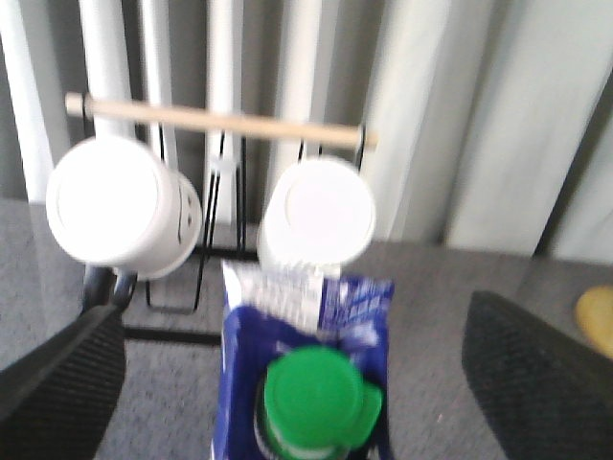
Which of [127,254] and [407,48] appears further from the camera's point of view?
[407,48]

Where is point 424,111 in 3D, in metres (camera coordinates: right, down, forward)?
(0.128, -0.105, 0.511)

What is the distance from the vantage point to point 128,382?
36.6 centimetres

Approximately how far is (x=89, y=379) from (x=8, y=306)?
41.8cm

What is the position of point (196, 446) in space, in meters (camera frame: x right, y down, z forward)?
(-0.076, 0.164, 0.327)

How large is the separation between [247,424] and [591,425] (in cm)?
11.3

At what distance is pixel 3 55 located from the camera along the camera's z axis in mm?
503

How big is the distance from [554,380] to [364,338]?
3.71 inches

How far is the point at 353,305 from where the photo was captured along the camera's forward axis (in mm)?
174

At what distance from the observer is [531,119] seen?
0.53 m

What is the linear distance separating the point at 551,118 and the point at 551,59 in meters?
0.06

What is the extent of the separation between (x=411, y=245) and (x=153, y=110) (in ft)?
1.13

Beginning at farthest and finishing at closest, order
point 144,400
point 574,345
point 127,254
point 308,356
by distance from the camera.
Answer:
point 144,400, point 127,254, point 308,356, point 574,345

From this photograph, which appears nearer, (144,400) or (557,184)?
(144,400)

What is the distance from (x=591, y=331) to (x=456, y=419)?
0.20 metres

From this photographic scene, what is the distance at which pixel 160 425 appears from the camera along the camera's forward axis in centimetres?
33.7

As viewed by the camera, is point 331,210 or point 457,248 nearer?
point 331,210

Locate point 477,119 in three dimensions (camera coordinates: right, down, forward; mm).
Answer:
(194, -102, 538)

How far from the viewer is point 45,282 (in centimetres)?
46.0

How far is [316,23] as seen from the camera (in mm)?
473

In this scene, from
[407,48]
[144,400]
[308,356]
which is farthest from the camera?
[407,48]

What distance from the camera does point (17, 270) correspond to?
470 millimetres

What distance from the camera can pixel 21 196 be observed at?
59.2cm
